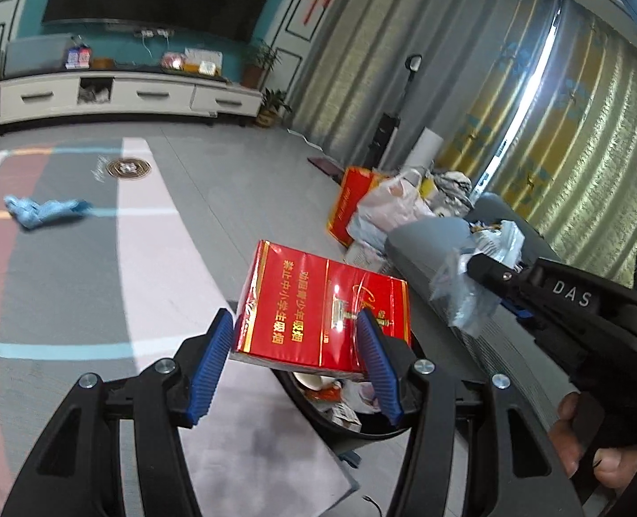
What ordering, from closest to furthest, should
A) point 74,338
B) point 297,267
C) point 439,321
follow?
point 297,267, point 74,338, point 439,321

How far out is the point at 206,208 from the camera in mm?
1063

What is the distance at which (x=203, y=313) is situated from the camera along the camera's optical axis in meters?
0.26

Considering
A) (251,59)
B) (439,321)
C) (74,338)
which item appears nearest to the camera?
(74,338)

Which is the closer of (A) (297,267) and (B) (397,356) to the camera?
(B) (397,356)

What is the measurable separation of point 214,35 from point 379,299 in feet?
7.50

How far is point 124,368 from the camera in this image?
0.581 feet

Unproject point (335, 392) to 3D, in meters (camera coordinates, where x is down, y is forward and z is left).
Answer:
(0.170, 0.319, -0.024)

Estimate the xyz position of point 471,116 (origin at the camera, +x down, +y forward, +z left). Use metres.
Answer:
(-0.934, 1.463, -1.060)

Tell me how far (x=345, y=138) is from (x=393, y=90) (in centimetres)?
61.9

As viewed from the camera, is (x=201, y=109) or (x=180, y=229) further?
(x=201, y=109)

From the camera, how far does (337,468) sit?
0.643 ft

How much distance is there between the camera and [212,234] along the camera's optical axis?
96.8 centimetres

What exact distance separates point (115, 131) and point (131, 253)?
5.239ft

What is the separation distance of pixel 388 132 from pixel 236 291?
1.45 m

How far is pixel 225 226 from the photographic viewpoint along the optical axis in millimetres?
1037

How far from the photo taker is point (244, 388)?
0.729ft

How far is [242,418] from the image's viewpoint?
20.0cm

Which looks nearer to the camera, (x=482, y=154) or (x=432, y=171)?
(x=432, y=171)

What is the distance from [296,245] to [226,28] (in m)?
1.82

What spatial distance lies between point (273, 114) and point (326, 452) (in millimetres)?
2616

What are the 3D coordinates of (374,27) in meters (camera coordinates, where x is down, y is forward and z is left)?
(-1.977, 1.714, -0.543)

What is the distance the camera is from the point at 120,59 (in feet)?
3.69
